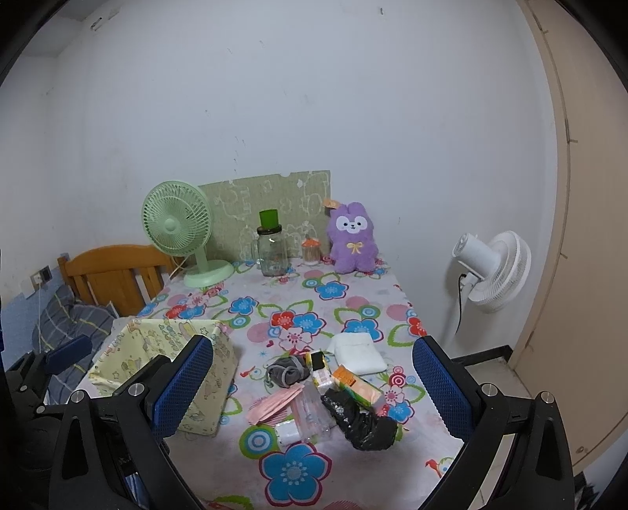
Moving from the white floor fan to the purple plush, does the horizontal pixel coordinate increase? no
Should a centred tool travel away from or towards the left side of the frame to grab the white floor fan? away from
